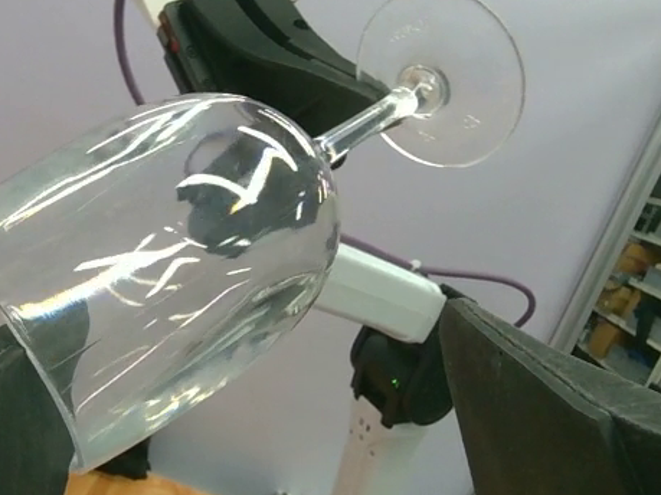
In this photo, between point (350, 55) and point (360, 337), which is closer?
point (360, 337)

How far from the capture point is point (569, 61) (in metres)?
0.887

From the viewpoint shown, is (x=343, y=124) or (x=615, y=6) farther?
(x=615, y=6)

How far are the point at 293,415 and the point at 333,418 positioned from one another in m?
0.063

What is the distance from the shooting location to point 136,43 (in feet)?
2.779

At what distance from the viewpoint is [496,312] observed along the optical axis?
0.947 m

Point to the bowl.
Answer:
(183,249)

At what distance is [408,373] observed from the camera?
562 mm

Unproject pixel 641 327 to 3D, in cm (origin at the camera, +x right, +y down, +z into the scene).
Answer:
(264.5, 67.9, 558.8)

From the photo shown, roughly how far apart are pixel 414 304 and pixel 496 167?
442 millimetres

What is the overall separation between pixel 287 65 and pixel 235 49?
2.9 cm

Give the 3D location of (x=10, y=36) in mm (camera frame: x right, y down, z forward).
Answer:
(-454, -299, 830)

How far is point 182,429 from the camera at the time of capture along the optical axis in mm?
967

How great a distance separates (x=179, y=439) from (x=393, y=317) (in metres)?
0.584

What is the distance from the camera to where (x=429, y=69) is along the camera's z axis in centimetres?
27.1

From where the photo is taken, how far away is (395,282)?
512 millimetres

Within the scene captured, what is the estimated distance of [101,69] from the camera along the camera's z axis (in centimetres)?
85.1
